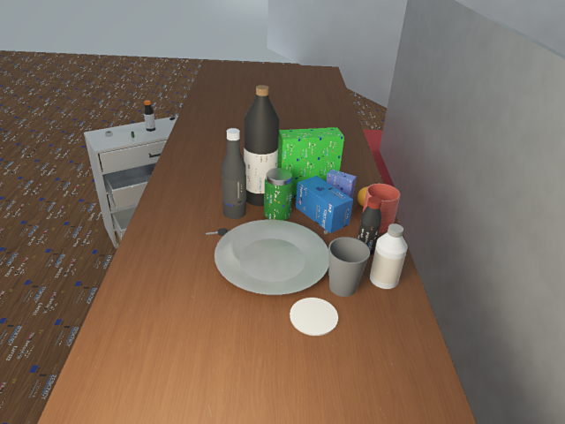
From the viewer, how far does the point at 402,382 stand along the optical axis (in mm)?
769

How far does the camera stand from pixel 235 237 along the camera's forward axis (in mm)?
1056

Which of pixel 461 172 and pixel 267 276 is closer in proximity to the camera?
pixel 267 276

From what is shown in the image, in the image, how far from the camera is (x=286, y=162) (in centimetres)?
116.3

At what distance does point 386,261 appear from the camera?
91.7cm

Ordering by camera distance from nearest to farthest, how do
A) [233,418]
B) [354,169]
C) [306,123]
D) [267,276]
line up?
[233,418] < [267,276] < [354,169] < [306,123]

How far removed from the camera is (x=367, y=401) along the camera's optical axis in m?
0.74

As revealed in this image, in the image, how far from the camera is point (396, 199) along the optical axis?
107.7cm

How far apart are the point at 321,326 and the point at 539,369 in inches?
22.11

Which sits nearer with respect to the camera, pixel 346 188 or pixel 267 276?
pixel 267 276

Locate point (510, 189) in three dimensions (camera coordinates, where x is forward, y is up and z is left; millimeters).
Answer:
(1169, 59, -601)

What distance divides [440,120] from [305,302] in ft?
3.50

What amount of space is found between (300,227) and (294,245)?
55mm

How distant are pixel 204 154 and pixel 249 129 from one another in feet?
1.26

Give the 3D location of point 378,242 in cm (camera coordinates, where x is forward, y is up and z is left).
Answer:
(92.6, -6.4, -20.0)

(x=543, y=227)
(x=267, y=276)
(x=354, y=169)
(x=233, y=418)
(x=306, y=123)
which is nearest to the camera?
(x=233, y=418)

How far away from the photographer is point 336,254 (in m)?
0.94

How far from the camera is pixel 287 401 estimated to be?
72.9cm

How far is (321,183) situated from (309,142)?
0.11m

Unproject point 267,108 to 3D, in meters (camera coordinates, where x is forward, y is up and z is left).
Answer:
(1.063, 0.248, 0.035)

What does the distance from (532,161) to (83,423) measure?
3.577 ft

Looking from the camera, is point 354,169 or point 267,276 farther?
point 354,169

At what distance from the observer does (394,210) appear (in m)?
1.09
